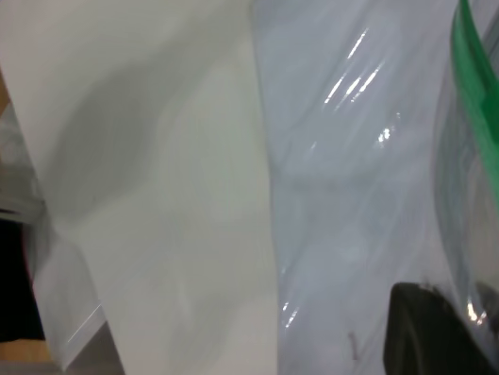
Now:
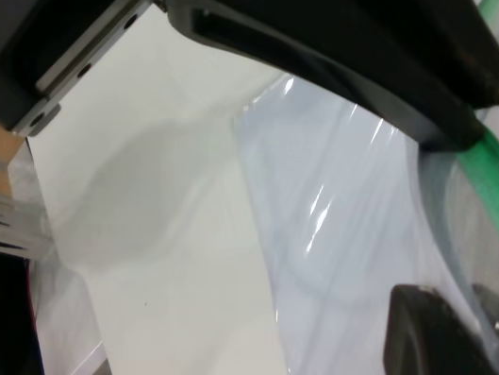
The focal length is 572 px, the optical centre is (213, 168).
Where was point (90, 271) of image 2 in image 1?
[86, 238]
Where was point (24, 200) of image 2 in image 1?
[12, 163]
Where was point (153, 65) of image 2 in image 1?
[141, 18]
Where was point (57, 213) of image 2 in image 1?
[48, 178]
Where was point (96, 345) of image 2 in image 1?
[95, 307]
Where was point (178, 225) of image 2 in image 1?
[177, 188]
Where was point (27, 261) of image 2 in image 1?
[20, 225]
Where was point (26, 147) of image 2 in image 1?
[11, 108]
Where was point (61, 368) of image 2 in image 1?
[61, 330]
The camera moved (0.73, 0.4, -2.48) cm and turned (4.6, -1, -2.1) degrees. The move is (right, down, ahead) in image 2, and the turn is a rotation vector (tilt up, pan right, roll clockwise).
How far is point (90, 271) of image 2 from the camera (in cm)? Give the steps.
Match in image 1: (86, 238)
Lens distortion: small
Corrected for the turn = (86, 238) rotated by (-4.6, 1, 2.1) degrees = (92, 280)
Disparity in y = 280 − 271 = 9 px, too small to triangulate
Depth ≈ 51.5 cm
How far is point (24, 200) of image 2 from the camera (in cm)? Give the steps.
Match in image 1: (12, 163)
Lens distortion: small
Corrected for the turn = (12, 163) rotated by (-4.6, 1, 2.1) degrees = (22, 202)
Disparity in x = 22 − 24 = -2 px, too small to triangulate
Depth ≈ 148.7 cm
